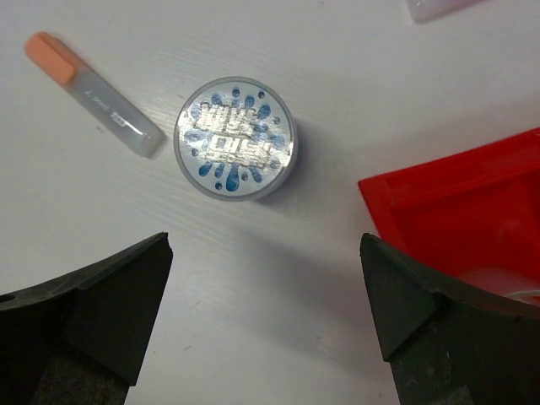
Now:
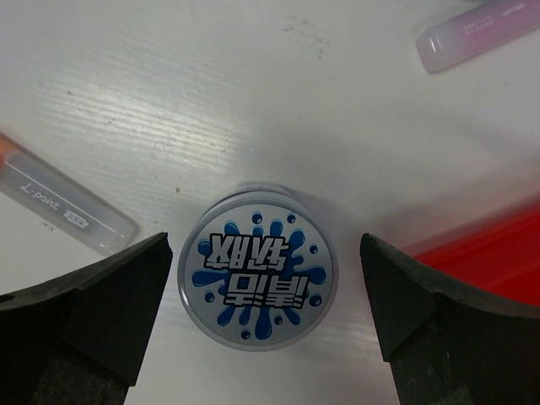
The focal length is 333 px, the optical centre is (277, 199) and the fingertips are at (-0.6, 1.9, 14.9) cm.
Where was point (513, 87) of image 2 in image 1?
[496, 37]
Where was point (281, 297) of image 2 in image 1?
[248, 158]
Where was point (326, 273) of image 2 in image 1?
[285, 142]
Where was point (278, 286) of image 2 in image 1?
[247, 148]
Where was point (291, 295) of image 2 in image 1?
[256, 157]
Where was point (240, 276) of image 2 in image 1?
[219, 137]
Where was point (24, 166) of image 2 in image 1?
[89, 79]
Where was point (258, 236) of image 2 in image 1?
[235, 107]
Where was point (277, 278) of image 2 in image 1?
[246, 142]
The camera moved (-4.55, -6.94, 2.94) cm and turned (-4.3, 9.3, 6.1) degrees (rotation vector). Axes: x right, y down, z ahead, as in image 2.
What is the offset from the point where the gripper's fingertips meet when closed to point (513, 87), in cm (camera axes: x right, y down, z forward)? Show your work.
Same point in image 1: (496, 37)
Lens distortion: small
Corrected for the turn = (496, 37) rotated by (4.3, -9.3, -6.1) degrees = (414, 1)
Disparity in x = 414 - 513 = -99 px
Pixels from centre = 414 - 277 = 137 px
Depth = (focal length × move right - pixels from centre × move ahead) / disparity = (333 × (-4.55) - 137 × 2.94) / (-99) = (-1515.15 - 402.78) / (-99) = -1917.93 / (-99) = 19.4 cm
Right of the camera ≈ 14.0 cm
Down from the camera ≈ -6.7 cm
Offset = (right, down, depth) - fingertips = (14.0, -6.7, 19.4) - (-0.6, 1.9, 14.9) = (14.6, -8.6, 4.5) cm
Between the fingers? no
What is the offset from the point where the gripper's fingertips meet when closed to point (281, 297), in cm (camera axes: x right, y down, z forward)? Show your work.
Same point in image 1: (248, 158)
Lens distortion: small
Corrected for the turn = (248, 158) rotated by (4.3, -9.3, -6.1) degrees = (186, 137)
Disparity in y = 137 - 297 = -160 px
Pixels from centre = 137 - 199 = -62 px
Depth = (focal length × move down - pixels from centre × move ahead) / disparity = (333 × (-6.94) - (-62) × 2.94) / (-160) = (-2311.02 - (-182.28)) / (-160) = -2128.74 / (-160) = 13.3 cm
Right of the camera = (x - centre x) × depth / focal length = (281 - 277) × 13.3 / 333 = 0.2 cm
Down from the camera = (y - centre y) × depth / focal length = (297 - 199) × 13.3 / 333 = 3.9 cm
Offset = (right, down, depth) - fingertips = (0.2, 3.9, 13.3) - (-0.6, 1.9, 14.9) = (0.8, 2.0, -1.6) cm
Between the fingers? maybe
